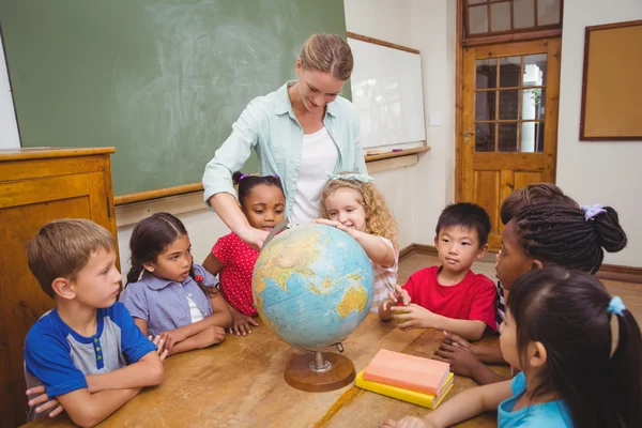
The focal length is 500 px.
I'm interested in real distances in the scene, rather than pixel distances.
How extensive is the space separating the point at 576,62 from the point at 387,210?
4.44 meters

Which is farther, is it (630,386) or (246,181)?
(246,181)

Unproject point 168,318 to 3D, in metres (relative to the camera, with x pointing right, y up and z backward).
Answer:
(-0.63, -0.43, -2.05)

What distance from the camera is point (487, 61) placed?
20.9 ft

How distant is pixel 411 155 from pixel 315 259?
555cm

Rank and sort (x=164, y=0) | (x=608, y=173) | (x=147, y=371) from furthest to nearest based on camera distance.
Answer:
(x=608, y=173) > (x=164, y=0) > (x=147, y=371)

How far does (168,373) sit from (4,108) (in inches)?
66.8

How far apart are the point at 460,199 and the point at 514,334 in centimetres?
581

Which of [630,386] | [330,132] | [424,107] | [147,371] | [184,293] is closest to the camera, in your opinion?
[630,386]

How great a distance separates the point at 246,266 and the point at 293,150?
0.61 metres

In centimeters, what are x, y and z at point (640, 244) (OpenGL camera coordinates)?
(360, -34, -559)

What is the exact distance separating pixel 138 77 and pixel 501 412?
9.02 feet

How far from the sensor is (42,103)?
2586 millimetres

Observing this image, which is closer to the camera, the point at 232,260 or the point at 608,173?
the point at 232,260

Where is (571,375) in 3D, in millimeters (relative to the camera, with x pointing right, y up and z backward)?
(559, -359, -1105)

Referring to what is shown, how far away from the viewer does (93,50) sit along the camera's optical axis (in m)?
2.80

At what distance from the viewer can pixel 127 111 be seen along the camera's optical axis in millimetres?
3029

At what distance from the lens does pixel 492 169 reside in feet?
21.4

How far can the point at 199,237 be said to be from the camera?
3629 mm

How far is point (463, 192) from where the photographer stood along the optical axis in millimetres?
6770

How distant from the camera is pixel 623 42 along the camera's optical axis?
5324mm

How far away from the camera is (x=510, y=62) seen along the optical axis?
6234 millimetres

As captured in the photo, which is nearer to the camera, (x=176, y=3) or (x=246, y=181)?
(x=246, y=181)
